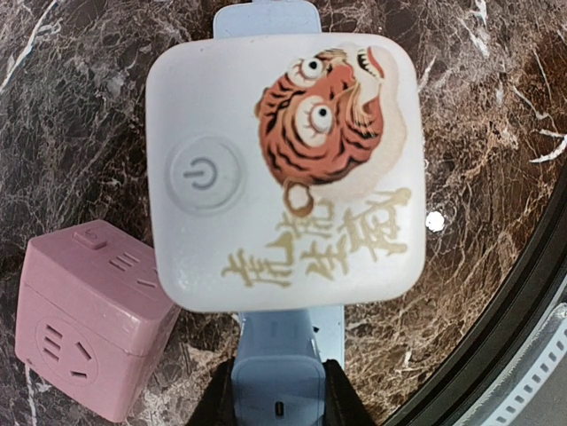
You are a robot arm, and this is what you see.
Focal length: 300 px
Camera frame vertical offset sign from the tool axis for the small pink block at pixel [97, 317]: Up.
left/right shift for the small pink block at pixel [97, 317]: Left 6 cm.
